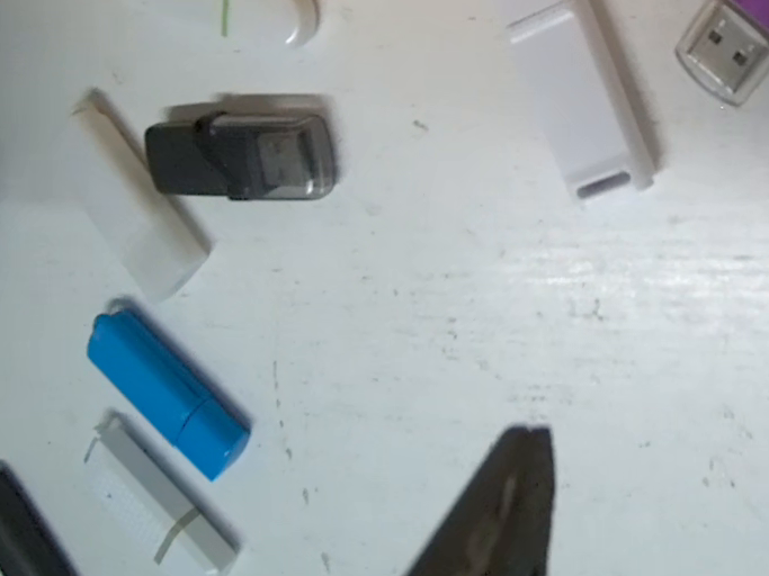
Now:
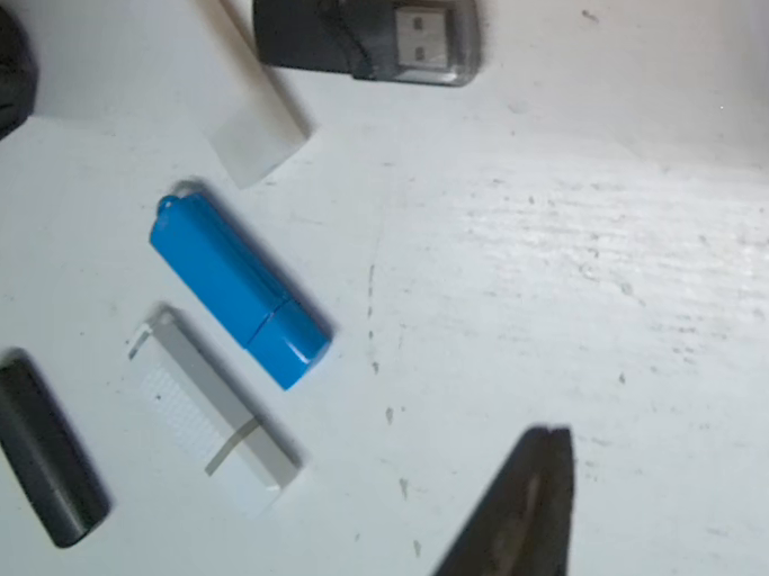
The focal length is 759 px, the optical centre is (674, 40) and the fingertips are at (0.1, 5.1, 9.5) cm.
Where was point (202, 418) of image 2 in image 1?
[146, 512]
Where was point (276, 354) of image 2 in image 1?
[200, 449]
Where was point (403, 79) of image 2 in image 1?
[272, 196]
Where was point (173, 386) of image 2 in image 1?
[120, 485]
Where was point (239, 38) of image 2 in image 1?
[141, 172]
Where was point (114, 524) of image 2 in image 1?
out of view
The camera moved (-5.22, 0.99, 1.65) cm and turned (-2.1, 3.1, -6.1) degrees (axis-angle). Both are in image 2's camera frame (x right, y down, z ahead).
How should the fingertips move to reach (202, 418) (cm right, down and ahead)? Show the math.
Same point in image 1: (146, 512)
Lens distortion: small
Without the rotation = (146, 512) rotated by (2.1, -3.1, 6.1) degrees = (47, 431)
Shift in x = 47 - 202 = -155 px
Pixels from centre = 47 - 674 = -627 px
Depth = (focal length × move right - pixels from centre × move ahead) / shift = (759 × (-5.22) - (-627) × 1.65) / (-155) = (-3961.98 - (-1034.55)) / (-155) = -2927.43 / (-155) = 18.9 cm
Right of the camera ≈ -11.8 cm
Down from the camera ≈ 8.8 cm
Offset = (right, down, depth) - fingertips = (-11.8, 8.8, 18.9) - (0.1, 5.1, 9.5) = (-11.9, 3.7, 9.4) cm
Is that point where the fingertips would close? no
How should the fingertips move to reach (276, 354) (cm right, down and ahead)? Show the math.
Same point in image 1: (200, 449)
Lens distortion: small
Without the rotation = (200, 449) rotated by (2.1, -3.1, 6.1) degrees = (109, 373)
Shift in x = 109 - 276 = -167 px
Pixels from centre = 109 - 674 = -565 px
Depth = (focal length × move right - pixels from centre × move ahead) / shift = (759 × (-5.22) - (-565) × 1.65) / (-167) = (-3961.98 - (-932.25)) / (-167) = -3029.73 / (-167) = 18.1 cm
Right of the camera ≈ -9.5 cm
Down from the camera ≈ 7.0 cm
Offset = (right, down, depth) - fingertips = (-9.5, 7.0, 18.1) - (0.1, 5.1, 9.5) = (-9.6, 1.9, 8.6) cm
Is that point where the fingertips would close? no
